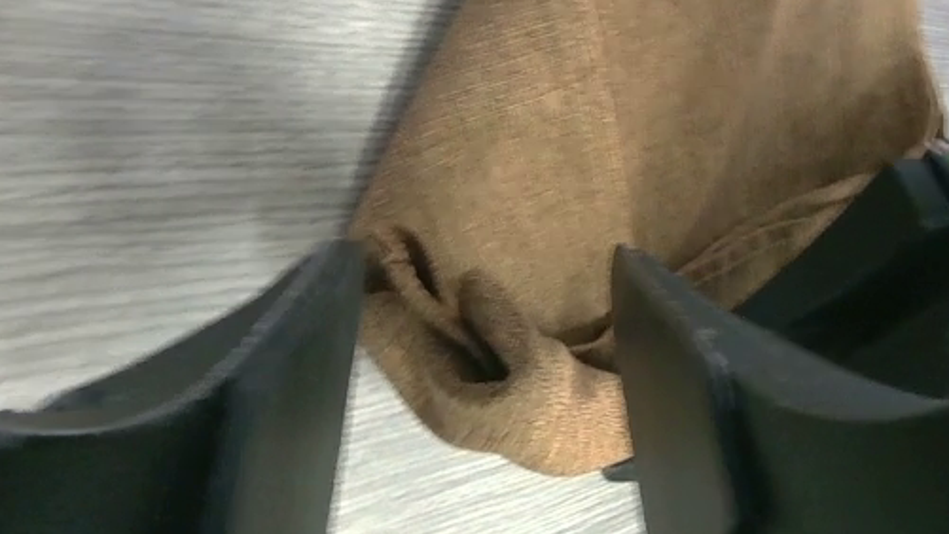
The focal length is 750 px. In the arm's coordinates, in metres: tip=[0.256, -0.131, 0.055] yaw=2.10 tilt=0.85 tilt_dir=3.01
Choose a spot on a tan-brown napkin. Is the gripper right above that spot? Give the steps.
Tan-brown napkin: pixel (679, 63)
Spot straight below the gripper: (397, 217)
Gap right in the picture ~ 0.102 m
Gap up in the picture ~ 0.030 m
Picture right, in the arm's axes = (cos(yaw), sin(yaw)) = (cos(2.10), sin(2.10)) = (-0.505, 0.863)
Picture up, in the arm's axes = (-sin(yaw), cos(yaw)) = (-0.863, -0.505)
Move = gap right * picture right + gap up * picture up = 0.102 * (-0.505, 0.863) + 0.030 * (-0.863, -0.505) = (-0.077, 0.073) m
Target = tip + move = (0.256, -0.131) + (-0.077, 0.073) = (0.179, -0.058) m
Distance to move = sqrt((-0.077)**2 + 0.073**2) = 0.106 m
Lined up (within 0.02 m)? 0.106 >= 0.02, so no
